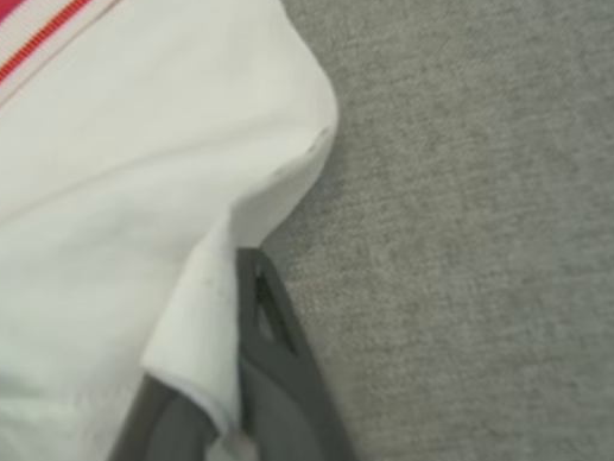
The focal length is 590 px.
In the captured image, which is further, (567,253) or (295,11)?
(295,11)

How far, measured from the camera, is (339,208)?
0.352 ft

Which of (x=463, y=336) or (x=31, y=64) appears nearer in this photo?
(x=463, y=336)

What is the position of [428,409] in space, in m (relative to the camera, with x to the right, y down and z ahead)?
(0.018, 0.027, 0.094)

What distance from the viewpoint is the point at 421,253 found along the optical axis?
0.103m

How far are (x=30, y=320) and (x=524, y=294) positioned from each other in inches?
3.09

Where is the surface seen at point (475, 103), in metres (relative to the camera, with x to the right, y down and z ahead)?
(0.031, -0.023, 0.114)

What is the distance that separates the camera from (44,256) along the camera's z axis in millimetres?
91

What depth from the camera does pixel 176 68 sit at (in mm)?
117

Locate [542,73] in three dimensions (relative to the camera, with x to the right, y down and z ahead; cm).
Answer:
(4.3, -2.9, 11.6)

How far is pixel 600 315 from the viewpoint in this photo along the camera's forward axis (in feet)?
0.321

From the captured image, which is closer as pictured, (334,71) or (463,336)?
(463,336)

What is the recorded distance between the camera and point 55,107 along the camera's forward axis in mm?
116

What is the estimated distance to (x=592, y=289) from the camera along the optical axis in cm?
10.0

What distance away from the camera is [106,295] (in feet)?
0.302

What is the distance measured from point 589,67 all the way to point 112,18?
0.312ft

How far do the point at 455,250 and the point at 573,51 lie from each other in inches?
1.83

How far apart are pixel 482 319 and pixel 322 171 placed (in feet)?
0.122

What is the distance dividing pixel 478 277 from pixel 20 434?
0.077 meters

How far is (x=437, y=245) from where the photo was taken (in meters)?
0.104

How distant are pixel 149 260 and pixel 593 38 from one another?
0.092 meters
